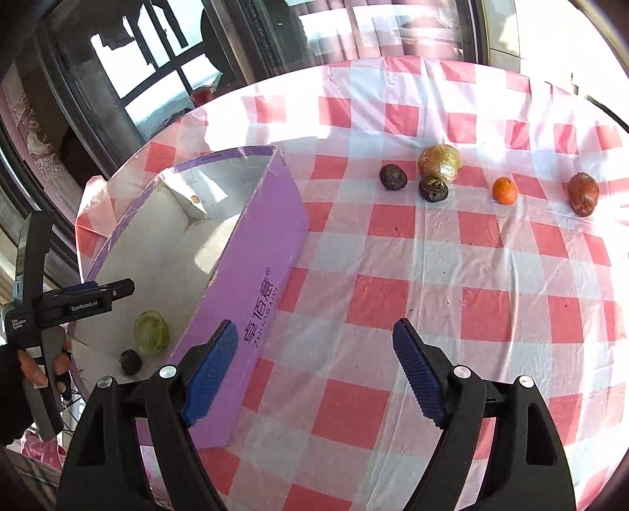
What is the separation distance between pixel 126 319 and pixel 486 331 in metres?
0.469

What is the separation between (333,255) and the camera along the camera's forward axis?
0.279 meters

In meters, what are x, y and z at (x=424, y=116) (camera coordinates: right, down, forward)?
(0.175, -0.232, 0.309)

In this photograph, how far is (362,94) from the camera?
30.9 cm

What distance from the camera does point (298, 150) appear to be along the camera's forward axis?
392 millimetres

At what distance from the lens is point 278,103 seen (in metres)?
0.347

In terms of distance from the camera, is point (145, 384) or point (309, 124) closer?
point (145, 384)

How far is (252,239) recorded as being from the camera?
19.0 centimetres

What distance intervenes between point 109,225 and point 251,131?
0.294 m

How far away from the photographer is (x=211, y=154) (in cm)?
28.0

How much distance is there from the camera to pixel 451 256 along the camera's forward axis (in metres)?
0.235

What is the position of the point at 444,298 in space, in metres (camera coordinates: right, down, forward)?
(0.126, 0.037, 0.212)

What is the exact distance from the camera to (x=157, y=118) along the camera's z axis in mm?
1741

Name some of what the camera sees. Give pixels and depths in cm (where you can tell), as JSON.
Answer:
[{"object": "wrapped yellow fruit", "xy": [440, 162], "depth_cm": 27.8}, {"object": "red-brown fruit", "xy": [583, 193]}]

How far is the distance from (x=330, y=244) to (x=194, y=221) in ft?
0.874

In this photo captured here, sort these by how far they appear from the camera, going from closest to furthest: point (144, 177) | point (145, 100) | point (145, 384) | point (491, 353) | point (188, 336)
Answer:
point (145, 384) < point (188, 336) < point (491, 353) < point (144, 177) < point (145, 100)

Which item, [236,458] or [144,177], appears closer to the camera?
[236,458]
